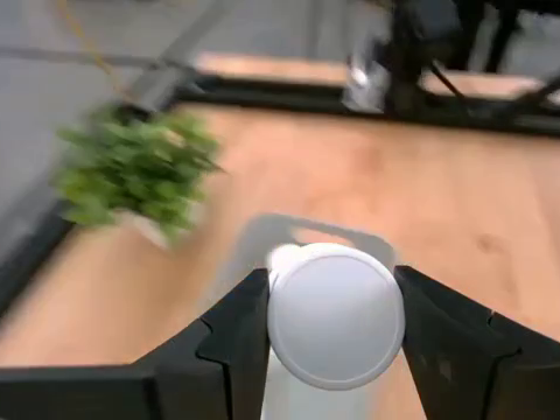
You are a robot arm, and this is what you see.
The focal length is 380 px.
- Say the depth of the spot at (9, 352). In mm, please. Roughly is fine.
- About 363 millimeters.
- Looking at this photo, what's the depth of the spot at (256, 396) (mm)? Roughly is fine.
- About 82 millimeters.
- Estimate the camera's range to the spot at (555, 109). In mm, please. Roughly is fine.
- About 550 millimeters.
- what is distance of the spot at (209, 183) to the camera
In mm, please. Roughly is fine.
- About 516 millimeters.
- Let me know the depth of the spot at (177, 183). In mm, please. Roughly is fine.
- About 349 millimeters.
- Does the spot at (303, 121) sit beyond the 800 millimeters mark from the camera? Answer yes or no.
- No.
- what is distance of the spot at (223, 69) to the camera
In mm, please. Roughly is fine.
- About 737 millimeters.
